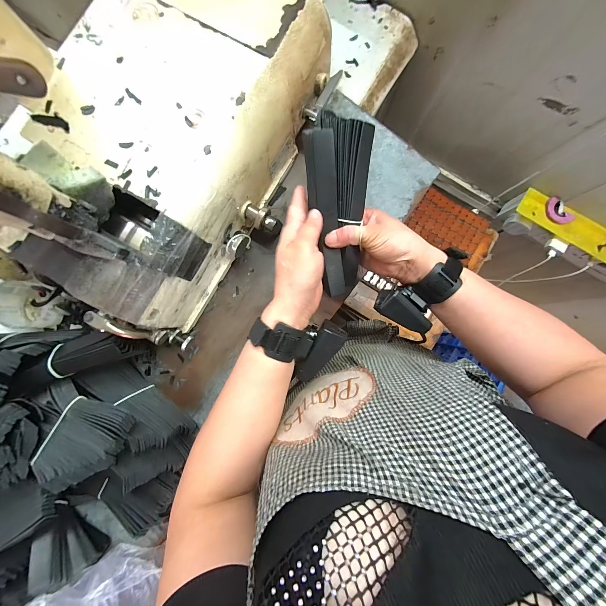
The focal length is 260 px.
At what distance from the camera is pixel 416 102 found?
1.898 feet

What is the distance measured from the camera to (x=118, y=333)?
0.317 meters

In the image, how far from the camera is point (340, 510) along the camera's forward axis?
0.508 feet

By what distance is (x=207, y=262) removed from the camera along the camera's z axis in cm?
37.0

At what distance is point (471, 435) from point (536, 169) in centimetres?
66.4

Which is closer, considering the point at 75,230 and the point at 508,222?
the point at 75,230

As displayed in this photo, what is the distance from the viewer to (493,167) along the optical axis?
0.615 metres

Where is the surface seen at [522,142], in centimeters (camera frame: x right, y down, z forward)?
(44.3, -32.5, 53.3)

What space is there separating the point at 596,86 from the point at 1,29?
753mm

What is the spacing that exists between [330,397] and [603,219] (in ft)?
3.945

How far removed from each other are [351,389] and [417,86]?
63.3 centimetres

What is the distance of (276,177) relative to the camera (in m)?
0.424

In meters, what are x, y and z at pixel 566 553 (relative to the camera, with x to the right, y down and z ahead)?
(0.120, 0.114, 0.120)

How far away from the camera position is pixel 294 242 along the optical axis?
0.839ft

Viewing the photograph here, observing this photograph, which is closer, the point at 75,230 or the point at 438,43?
the point at 75,230

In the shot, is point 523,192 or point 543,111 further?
point 523,192

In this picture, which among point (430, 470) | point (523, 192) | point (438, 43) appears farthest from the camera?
point (523, 192)

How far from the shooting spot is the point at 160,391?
1.325 feet

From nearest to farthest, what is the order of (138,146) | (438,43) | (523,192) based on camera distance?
(138,146) → (438,43) → (523,192)

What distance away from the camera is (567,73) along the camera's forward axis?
400 millimetres

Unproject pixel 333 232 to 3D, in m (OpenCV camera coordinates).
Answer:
(0.035, -0.079, 0.295)

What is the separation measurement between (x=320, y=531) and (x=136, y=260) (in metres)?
0.302

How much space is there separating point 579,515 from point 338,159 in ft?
1.017
